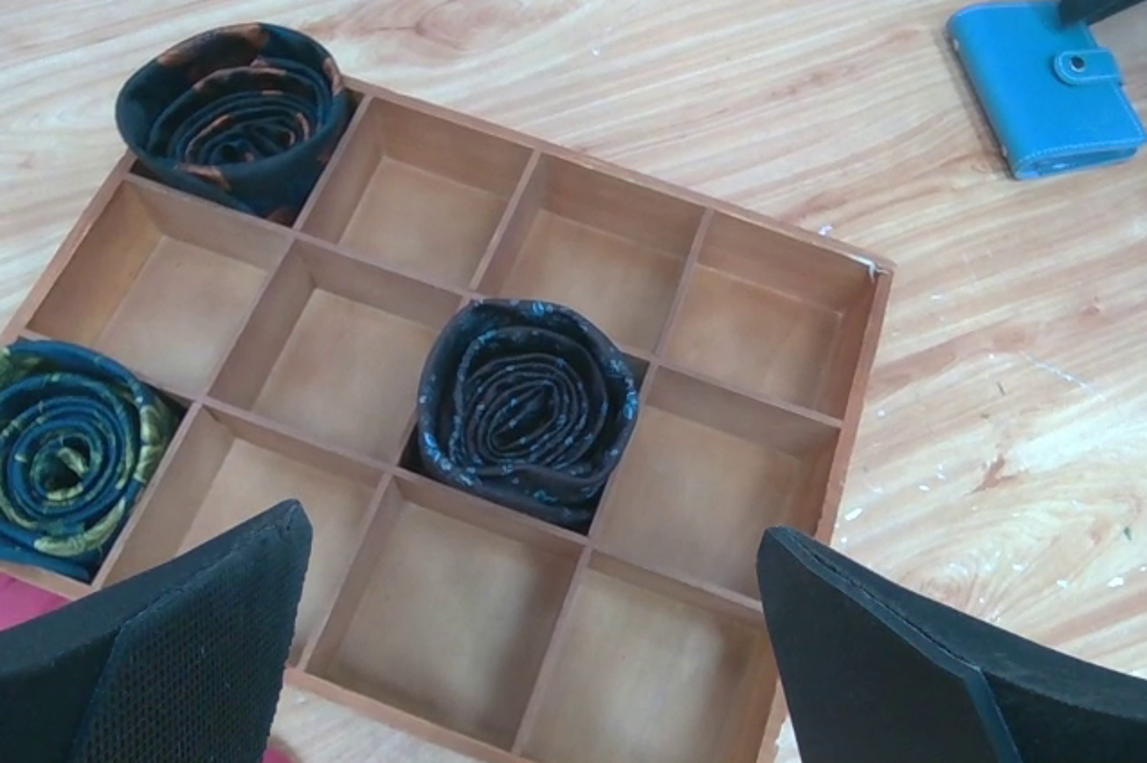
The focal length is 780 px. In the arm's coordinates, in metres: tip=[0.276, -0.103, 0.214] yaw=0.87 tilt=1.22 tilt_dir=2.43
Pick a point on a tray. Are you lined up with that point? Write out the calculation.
Tray: pixel (557, 646)
Going straight down, the gripper lands at: (526, 636)
Offset right in the picture ≈ 0.011 m
Offset up in the picture ≈ -0.007 m
Picture right, in the arm's axes = (cos(yaw), sin(yaw)) = (cos(0.87), sin(0.87)) = (0.645, 0.764)
Picture up, in the arm's axes = (-sin(yaw), cos(yaw)) = (-0.764, 0.645)
Move = offset right * picture right + offset up * picture up = 0.011 * (0.645, 0.764) + (-0.007) * (-0.764, 0.645) = (0.012, 0.004) m
Target = tip + move = (0.276, -0.103) + (0.012, 0.004) = (0.288, -0.099) m
Length of the move = sqrt(0.012^2 + 0.004^2) = 0.013 m
Lined up (within 0.02 m)? 0.013 < 0.02, so yes
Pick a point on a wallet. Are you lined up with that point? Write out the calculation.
Wallet: pixel (1045, 78)
Going straight down, the gripper lands at: (526, 636)
Offset right in the picture ≈ 0.277 m
Offset up in the picture ≈ 0.300 m
Picture right, in the arm's axes = (cos(yaw), sin(yaw)) = (cos(0.87), sin(0.87)) = (0.645, 0.764)
Picture up, in the arm's axes = (-sin(yaw), cos(yaw)) = (-0.764, 0.645)
Move = offset right * picture right + offset up * picture up = 0.277 * (0.645, 0.764) + 0.300 * (-0.764, 0.645) = (-0.051, 0.405) m
Target = tip + move = (0.276, -0.103) + (-0.051, 0.405) = (0.225, 0.302) m
Length of the move = sqrt((-0.051)^2 + 0.405^2) = 0.408 m
Lined up (within 0.02 m)? 0.408 >= 0.02, so no
